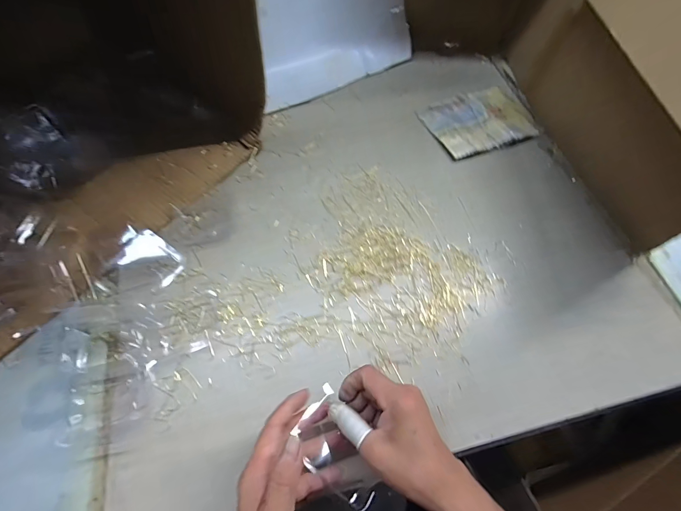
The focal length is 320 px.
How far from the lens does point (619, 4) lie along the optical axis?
0.49 metres

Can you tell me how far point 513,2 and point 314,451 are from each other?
0.85 metres

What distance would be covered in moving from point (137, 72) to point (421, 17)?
1.813 ft

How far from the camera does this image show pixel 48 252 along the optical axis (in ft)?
1.34

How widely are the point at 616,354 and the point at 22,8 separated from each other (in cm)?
89.8

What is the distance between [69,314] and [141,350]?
0.333 ft

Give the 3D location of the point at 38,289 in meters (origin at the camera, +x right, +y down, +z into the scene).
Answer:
(-0.387, 0.044, 0.404)

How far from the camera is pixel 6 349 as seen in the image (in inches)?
14.71

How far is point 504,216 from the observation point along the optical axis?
0.48m

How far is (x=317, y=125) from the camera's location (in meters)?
0.56

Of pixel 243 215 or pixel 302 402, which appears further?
pixel 243 215

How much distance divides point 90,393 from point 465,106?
2.351 ft

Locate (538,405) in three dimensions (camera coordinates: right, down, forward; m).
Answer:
(0.239, 0.181, 0.381)

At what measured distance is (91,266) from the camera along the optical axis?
1.315 ft

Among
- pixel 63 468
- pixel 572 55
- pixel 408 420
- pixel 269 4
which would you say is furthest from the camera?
pixel 269 4

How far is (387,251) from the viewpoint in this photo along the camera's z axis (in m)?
0.45

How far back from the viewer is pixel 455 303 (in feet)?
1.38

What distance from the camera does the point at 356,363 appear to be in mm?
379

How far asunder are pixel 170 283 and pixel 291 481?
0.30 metres

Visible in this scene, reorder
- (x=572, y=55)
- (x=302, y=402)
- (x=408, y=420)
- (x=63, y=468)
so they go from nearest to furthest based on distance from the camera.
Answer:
1. (x=408, y=420)
2. (x=302, y=402)
3. (x=63, y=468)
4. (x=572, y=55)

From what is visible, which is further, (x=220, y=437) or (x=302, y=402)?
(x=220, y=437)

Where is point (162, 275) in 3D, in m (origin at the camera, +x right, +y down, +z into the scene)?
(-0.238, 0.026, 0.423)

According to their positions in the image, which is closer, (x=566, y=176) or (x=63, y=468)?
(x=63, y=468)
